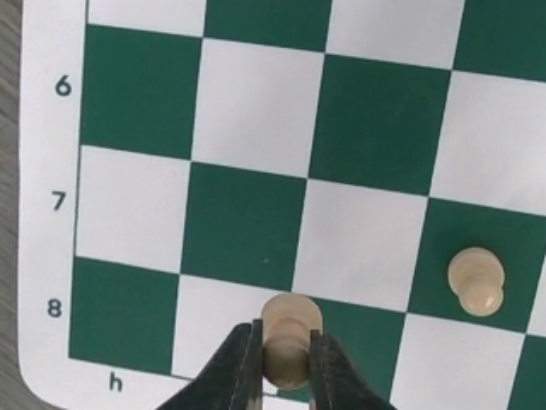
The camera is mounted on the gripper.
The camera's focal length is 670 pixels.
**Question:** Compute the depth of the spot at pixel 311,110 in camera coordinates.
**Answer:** about 201 mm

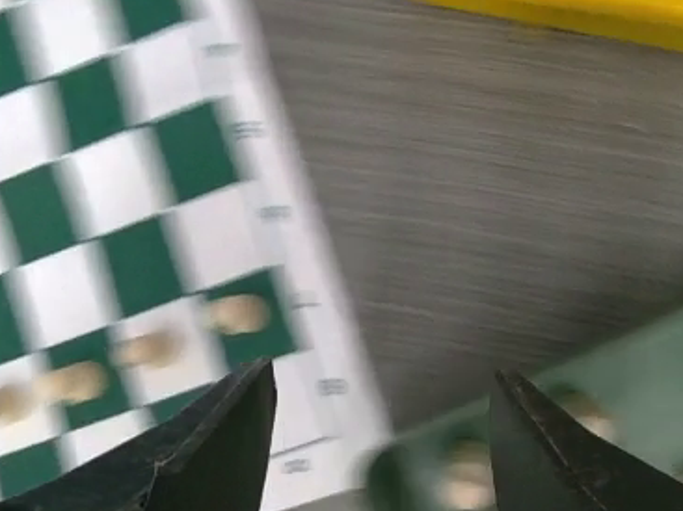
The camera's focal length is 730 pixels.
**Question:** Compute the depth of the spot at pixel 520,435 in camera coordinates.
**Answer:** about 111 mm

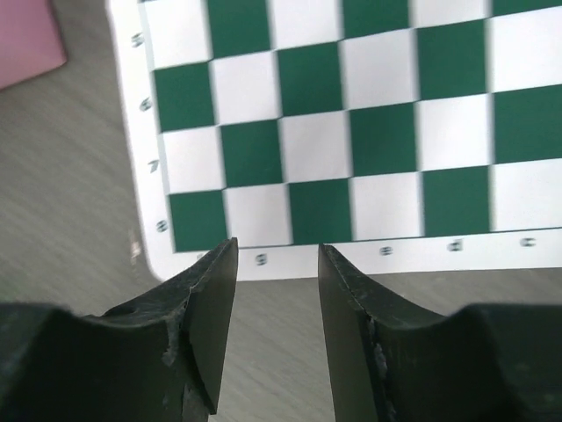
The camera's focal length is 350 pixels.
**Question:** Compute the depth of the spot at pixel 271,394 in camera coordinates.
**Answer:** about 220 mm

